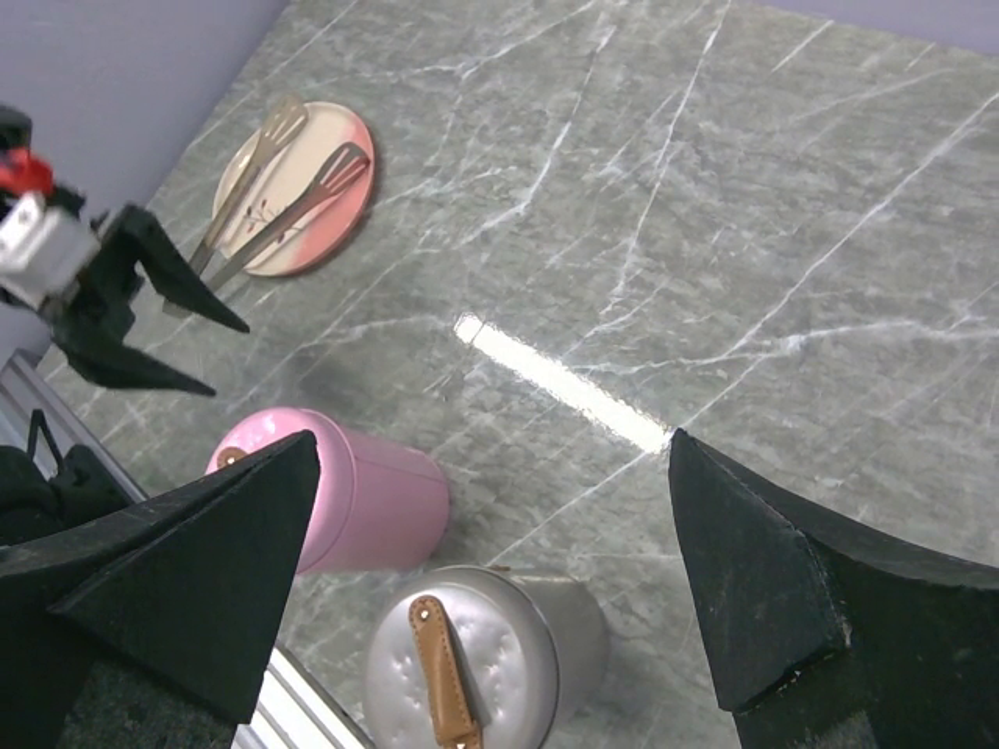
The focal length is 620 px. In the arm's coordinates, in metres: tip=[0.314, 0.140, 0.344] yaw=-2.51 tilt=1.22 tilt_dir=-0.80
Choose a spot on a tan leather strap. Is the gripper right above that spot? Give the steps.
Tan leather strap: at (431, 631)
Going straight down, the gripper lands at: (665, 534)
Gap right in the image ~ -0.100 m
Gap up in the image ~ -0.057 m
Image right, in the arm's axes = (cos(yaw), sin(yaw)) = (cos(-2.51), sin(-2.51)) = (-0.807, -0.590)
Image up, in the arm's axes = (-sin(yaw), cos(yaw)) = (0.590, -0.807)
Move = gap right * image right + gap up * image up = -0.100 * (-0.807, -0.590) + (-0.057) * (0.590, -0.807) = (0.047, 0.105) m
New position = tip + move = (0.314, 0.140) + (0.047, 0.105) = (0.361, 0.245) m
Distance to move = sqrt(0.047**2 + 0.105**2) = 0.115 m
Lined up (within 0.02 m)? 0.115 >= 0.02, so no
